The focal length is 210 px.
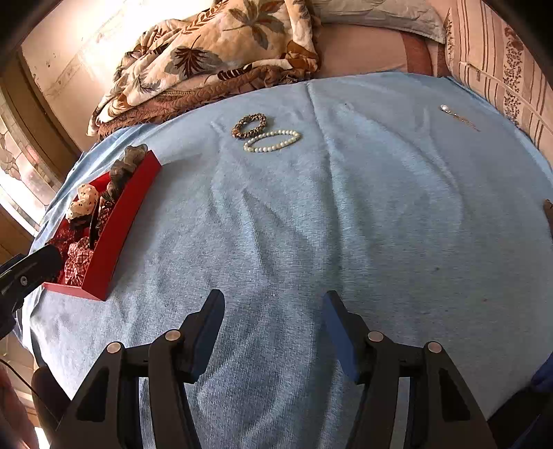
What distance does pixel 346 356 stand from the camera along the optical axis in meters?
0.073

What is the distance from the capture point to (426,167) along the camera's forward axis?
6.64 inches

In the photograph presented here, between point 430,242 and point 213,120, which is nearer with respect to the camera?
point 430,242

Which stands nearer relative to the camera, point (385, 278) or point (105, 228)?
point (385, 278)

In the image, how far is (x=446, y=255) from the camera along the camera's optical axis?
12.0 centimetres

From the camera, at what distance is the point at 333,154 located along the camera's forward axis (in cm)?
21.2

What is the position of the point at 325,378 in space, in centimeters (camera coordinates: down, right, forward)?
(8.2, 3.1, 10.2)

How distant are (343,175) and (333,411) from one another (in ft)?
0.634

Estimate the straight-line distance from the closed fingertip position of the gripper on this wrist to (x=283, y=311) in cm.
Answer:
1.3

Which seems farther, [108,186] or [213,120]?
[213,120]

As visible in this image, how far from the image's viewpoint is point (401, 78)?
1.047 feet

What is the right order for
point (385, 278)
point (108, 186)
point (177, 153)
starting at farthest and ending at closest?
point (177, 153), point (108, 186), point (385, 278)

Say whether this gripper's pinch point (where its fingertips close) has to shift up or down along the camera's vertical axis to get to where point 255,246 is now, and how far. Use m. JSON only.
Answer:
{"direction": "up", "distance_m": 0.030}

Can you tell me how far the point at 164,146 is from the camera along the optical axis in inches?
13.73

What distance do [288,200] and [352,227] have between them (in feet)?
0.211

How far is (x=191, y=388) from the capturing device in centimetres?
11.1

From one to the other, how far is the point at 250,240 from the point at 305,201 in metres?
0.058

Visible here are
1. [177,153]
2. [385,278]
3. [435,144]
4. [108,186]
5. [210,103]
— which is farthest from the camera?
[210,103]

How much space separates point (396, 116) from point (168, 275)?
346mm

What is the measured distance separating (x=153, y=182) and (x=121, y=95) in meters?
0.443

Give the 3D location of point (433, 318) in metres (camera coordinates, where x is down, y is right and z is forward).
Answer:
(0.052, 0.104, 0.101)

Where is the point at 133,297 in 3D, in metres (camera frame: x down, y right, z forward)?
(0.057, -0.135, 0.167)

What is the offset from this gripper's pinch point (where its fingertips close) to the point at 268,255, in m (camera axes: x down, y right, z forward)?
(-0.023, -0.005, 0.032)

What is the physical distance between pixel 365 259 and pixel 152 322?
17.5cm

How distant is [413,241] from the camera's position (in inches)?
5.33

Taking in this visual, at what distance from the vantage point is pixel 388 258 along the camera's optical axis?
0.443 feet

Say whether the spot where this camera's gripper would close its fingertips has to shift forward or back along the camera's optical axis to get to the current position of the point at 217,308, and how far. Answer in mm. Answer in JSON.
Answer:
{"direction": "back", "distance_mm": 27}
